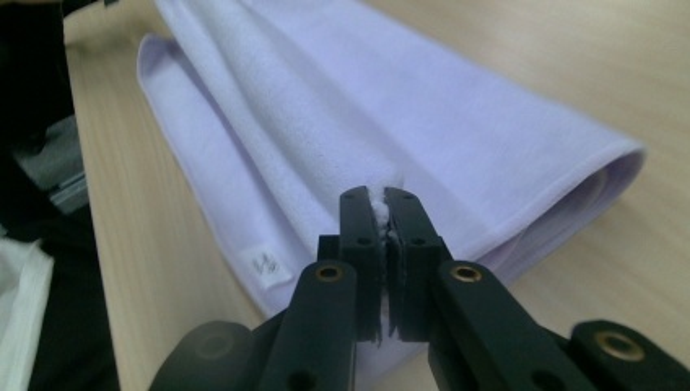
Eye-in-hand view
**Grasp planning: width of the small label near column 272, row 272?**
1.4 centimetres

**Estimate the camera's range to the towel near column 313, row 101.**
18.3 centimetres

